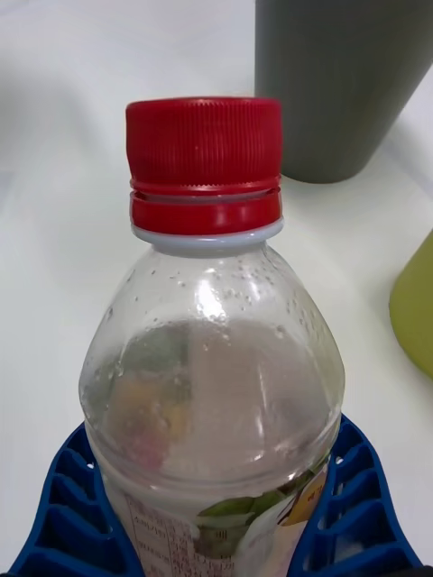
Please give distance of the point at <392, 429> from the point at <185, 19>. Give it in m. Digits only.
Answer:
0.673
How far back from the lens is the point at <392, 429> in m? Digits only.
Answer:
0.303
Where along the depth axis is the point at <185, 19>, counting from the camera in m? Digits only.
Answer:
0.587
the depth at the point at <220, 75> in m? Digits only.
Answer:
0.521
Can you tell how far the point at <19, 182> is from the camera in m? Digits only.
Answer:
0.419
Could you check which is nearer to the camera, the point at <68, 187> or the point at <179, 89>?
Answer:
point at <68, 187>
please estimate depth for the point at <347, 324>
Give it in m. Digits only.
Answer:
0.347
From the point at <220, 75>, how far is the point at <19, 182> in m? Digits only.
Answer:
0.325
